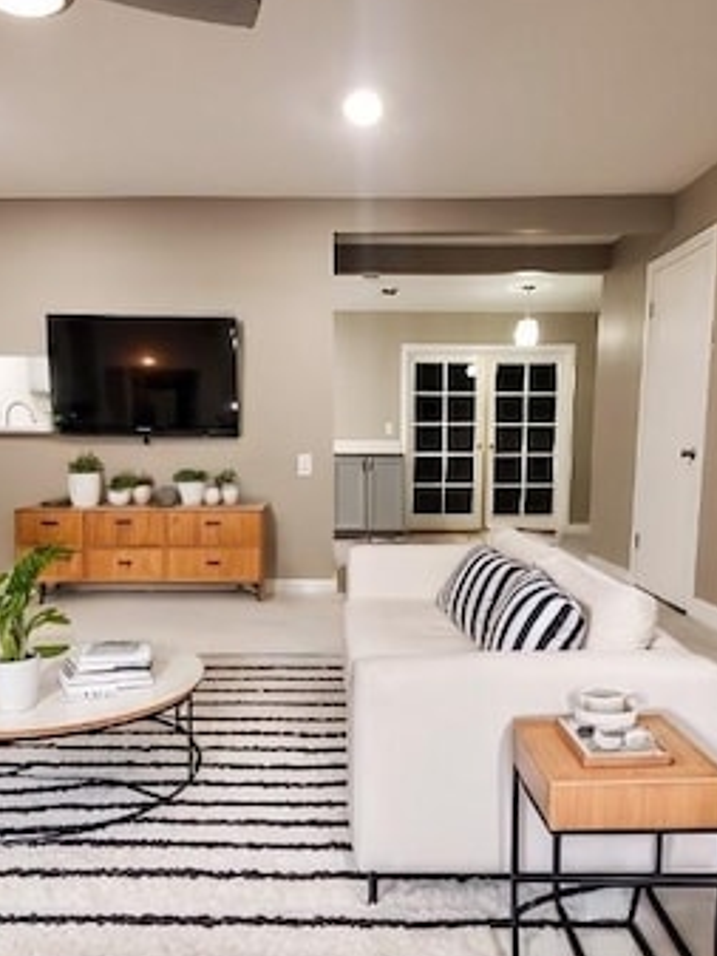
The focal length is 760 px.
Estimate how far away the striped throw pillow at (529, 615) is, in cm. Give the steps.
Endpoints: (486, 626), (588, 626)
Real span ≈ 28.5 cm
Span in pixels = 588 - 486 = 102 px
Distance = focal length · real span / span in pixels = 760 · 28.5 / 102 = 212.4 cm
